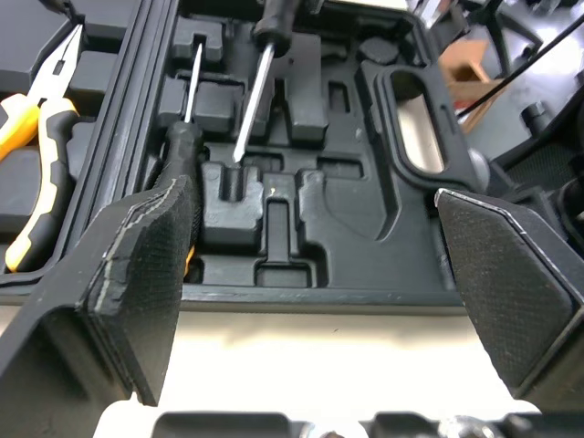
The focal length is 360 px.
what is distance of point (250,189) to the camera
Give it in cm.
18.4 cm

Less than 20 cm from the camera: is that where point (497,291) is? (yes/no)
yes

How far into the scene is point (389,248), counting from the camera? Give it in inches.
7.0 in

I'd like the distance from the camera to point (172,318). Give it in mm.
79 mm

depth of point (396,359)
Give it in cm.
16.6 cm

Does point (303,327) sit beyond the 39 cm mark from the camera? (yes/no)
no

